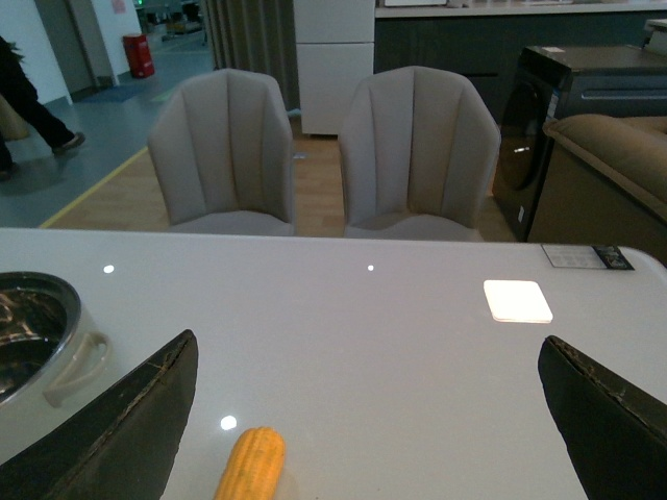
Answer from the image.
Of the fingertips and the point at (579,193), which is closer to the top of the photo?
the point at (579,193)
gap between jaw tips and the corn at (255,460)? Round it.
0.33m
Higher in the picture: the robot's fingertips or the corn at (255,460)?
the robot's fingertips
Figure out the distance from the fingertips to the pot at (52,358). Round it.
0.38m
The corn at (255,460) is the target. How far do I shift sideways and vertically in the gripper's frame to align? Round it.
left 0.08m / down 0.28m
